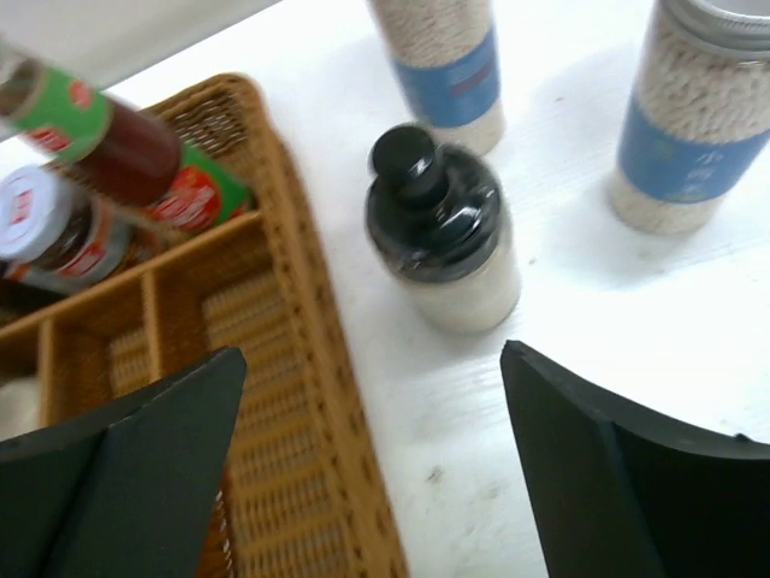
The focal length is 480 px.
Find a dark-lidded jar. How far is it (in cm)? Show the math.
Location: (439, 228)
Edge pixels: (383, 257), (502, 198)
Size in pixels = √((502 − 383)² + (257 − 198)²) = 133 px
Actual size ≈ 5.4 cm
Distance = focal length × actual size / size in pixels = 480 × 5.4 / 133 = 19.5 cm
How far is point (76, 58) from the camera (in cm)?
47.4
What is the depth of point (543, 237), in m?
0.288
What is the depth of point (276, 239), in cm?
27.1
